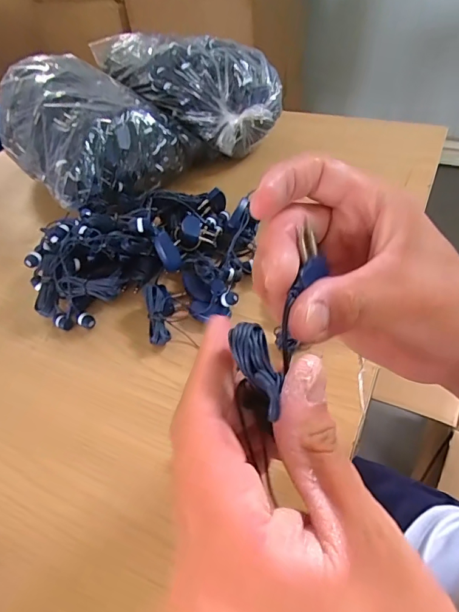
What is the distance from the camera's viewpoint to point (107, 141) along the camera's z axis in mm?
426

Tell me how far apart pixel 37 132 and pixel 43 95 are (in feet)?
0.142

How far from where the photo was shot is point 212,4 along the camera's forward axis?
1.051 meters

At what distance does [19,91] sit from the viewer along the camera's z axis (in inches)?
18.25

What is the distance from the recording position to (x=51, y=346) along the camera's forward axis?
35.8cm

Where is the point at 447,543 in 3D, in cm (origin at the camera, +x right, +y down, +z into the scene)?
(20.7, 22.6, 40.5)

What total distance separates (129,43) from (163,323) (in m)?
0.402

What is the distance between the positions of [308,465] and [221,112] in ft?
1.430

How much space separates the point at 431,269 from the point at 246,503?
0.420 ft

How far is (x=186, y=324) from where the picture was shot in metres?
0.355

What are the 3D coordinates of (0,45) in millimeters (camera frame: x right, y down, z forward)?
(-758, -862, 1408)

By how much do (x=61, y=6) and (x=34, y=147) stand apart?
3.469 feet

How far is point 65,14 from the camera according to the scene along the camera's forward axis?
122.2 centimetres

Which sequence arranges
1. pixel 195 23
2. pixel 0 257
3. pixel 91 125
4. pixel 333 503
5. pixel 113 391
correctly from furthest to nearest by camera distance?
pixel 195 23
pixel 0 257
pixel 91 125
pixel 113 391
pixel 333 503

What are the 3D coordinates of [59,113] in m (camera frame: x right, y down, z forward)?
(-0.174, -0.197, 0.435)

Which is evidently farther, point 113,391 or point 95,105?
point 95,105

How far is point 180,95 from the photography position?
1.527ft

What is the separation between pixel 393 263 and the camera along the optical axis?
0.182m

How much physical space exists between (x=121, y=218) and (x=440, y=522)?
0.436m

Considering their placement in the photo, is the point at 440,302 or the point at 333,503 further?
the point at 440,302

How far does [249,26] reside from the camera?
1133 millimetres

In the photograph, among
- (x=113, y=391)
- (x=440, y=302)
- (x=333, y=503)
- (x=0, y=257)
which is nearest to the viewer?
(x=333, y=503)

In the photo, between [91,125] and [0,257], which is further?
[0,257]
